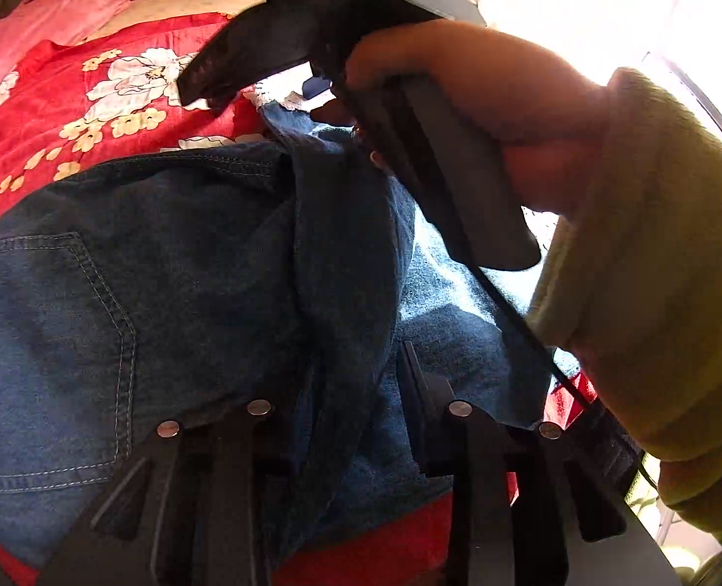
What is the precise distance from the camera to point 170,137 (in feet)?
0.493

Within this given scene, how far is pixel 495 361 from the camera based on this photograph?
0.478ft

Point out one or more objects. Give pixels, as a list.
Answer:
- bright window [677, 39]
- red floral bedspread [47, 127]

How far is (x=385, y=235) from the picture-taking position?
0.411ft

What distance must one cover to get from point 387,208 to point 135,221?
11.1 centimetres

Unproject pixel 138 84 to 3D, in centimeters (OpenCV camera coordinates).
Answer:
(-19.8, -18.2, 16.5)

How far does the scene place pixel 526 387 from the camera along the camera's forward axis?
14.6 cm

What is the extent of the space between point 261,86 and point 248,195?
0.150 m

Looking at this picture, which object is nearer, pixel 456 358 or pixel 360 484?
pixel 360 484

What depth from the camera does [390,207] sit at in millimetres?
129

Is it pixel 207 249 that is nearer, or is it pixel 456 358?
pixel 207 249

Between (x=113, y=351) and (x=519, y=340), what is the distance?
7.80 inches

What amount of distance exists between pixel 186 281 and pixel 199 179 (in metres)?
0.053

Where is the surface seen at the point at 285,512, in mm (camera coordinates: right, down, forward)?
(-27, 79, 85)

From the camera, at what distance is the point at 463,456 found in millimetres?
63

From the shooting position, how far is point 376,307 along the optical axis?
11.8 centimetres

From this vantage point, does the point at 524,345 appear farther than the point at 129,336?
Yes

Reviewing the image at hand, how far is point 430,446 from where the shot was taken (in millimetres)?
69
